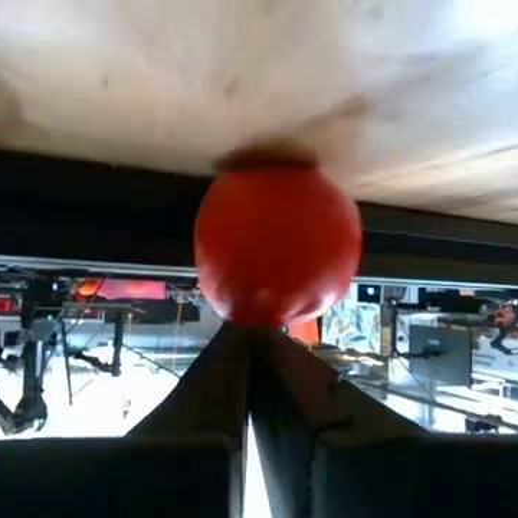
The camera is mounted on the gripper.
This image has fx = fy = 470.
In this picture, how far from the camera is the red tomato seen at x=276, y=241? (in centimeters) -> 8.2 cm
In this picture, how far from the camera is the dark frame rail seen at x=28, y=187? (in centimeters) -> 9.7 cm
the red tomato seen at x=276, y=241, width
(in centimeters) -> 3.2 cm
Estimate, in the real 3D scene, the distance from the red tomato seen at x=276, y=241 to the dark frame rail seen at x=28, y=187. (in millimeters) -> 53 mm
